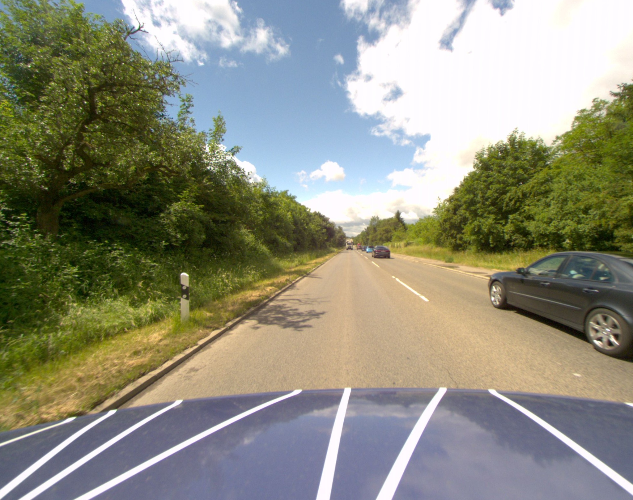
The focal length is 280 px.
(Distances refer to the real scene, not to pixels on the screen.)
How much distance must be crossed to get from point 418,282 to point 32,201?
1276 centimetres

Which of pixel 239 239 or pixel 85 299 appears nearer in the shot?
pixel 85 299

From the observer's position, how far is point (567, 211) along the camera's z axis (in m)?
14.5

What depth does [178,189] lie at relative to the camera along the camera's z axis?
42.7 feet

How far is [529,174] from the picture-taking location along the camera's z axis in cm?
1970

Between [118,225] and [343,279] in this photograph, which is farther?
[343,279]

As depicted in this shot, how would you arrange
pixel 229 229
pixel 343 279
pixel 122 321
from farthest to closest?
1. pixel 229 229
2. pixel 343 279
3. pixel 122 321

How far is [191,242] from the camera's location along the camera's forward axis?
38.8 feet

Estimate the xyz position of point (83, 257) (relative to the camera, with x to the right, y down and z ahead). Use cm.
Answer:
(-581, 19, 791)

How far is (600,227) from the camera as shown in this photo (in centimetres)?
1169

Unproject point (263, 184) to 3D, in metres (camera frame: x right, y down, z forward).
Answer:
(-4.16, -5.37, 23.93)

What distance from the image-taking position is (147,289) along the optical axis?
28.7 feet

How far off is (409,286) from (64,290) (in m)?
9.88

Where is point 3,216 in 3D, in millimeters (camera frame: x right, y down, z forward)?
(-8725, -946, 9077)

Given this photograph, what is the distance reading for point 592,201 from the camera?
12.4 meters

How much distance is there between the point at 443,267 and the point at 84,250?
18269mm

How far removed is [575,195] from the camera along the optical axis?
1456cm

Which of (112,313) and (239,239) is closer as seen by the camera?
(112,313)

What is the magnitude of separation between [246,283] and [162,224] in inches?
148

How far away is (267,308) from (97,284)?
4412 millimetres

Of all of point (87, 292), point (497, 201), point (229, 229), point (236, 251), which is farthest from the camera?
point (497, 201)

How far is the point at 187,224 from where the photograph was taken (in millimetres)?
12082

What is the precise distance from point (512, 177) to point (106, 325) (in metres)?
23.9
